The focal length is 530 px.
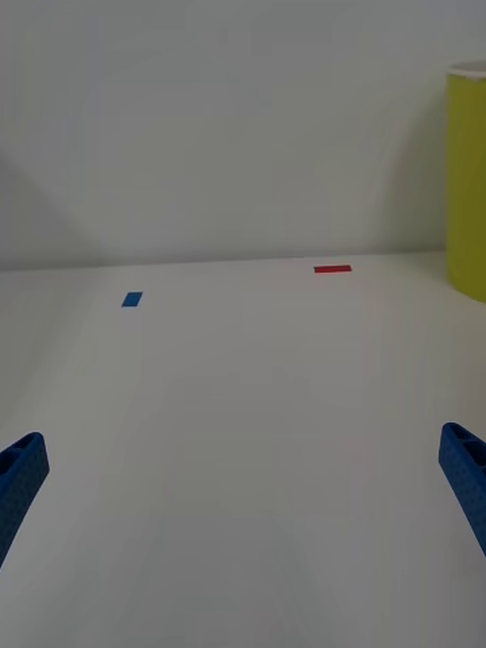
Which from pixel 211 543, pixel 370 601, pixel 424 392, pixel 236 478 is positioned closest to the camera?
pixel 370 601

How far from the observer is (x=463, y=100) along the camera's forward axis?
1.568 feet

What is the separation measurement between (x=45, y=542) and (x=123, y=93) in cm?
48.6

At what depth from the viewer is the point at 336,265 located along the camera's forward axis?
0.672m

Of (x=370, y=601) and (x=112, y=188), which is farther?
(x=112, y=188)

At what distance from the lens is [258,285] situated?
63.8 cm

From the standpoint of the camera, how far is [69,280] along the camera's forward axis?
700 millimetres

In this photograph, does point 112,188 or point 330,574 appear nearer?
point 330,574

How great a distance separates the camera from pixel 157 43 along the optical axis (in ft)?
1.892

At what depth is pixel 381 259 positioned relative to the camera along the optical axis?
67.8 cm

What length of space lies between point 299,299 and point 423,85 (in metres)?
0.282

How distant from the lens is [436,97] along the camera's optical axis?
59.1cm

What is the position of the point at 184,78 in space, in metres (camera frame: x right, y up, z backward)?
(-0.068, 0.282, -0.594)

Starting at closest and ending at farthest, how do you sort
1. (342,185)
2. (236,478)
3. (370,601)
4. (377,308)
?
(370,601), (236,478), (377,308), (342,185)

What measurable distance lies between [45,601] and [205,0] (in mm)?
566

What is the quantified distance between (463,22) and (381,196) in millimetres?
208

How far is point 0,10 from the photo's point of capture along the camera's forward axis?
56.6 cm

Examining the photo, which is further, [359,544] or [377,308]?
[377,308]

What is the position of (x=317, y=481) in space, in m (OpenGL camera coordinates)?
(0.051, -0.107, -0.367)

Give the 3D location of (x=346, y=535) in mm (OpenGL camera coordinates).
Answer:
(63, -128, -330)

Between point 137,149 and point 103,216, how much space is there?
4.05 inches

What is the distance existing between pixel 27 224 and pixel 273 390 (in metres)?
0.438

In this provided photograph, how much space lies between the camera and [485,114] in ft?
1.512
